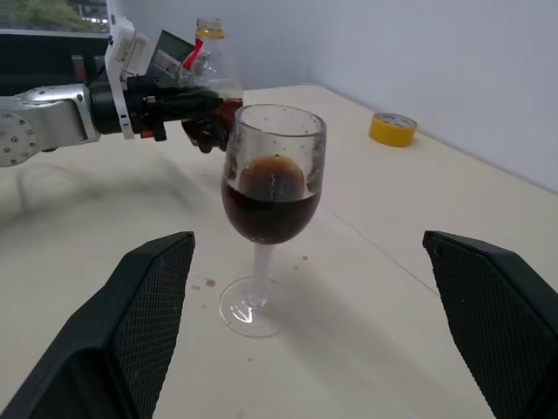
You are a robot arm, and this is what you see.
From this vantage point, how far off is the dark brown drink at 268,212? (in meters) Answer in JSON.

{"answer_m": 0.228}

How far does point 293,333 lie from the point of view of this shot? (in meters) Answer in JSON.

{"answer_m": 0.290}

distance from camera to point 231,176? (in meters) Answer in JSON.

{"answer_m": 0.230}

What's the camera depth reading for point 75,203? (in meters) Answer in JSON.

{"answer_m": 0.393}

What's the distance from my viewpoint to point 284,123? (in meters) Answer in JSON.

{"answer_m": 0.249}

